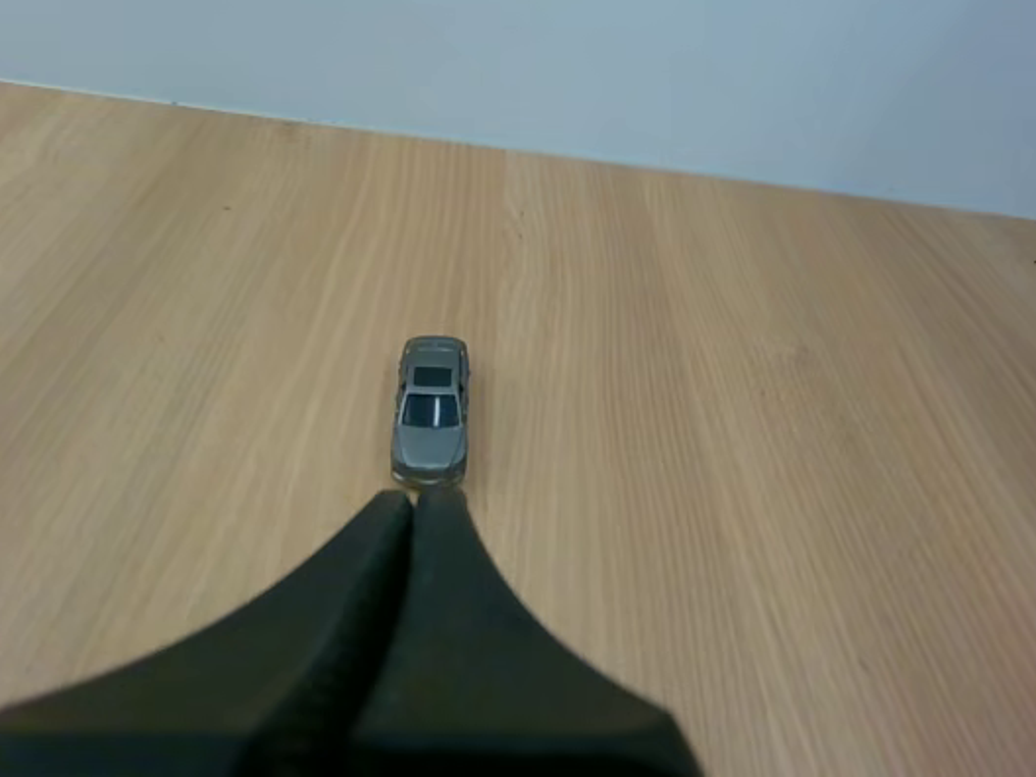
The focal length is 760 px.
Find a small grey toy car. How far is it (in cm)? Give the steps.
Location: (432, 393)
Edge pixels: (394, 409), (467, 412)
Apparent size = √((467 - 394)² + (412 - 409)²) = 73 px
Physical size ≈ 2.5 cm
Depth = focal length · physical size / apparent size = 760 · 2.5 / 73 = 26.0 cm
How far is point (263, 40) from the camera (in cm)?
42.9
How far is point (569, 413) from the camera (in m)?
0.30
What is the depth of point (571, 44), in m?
0.43
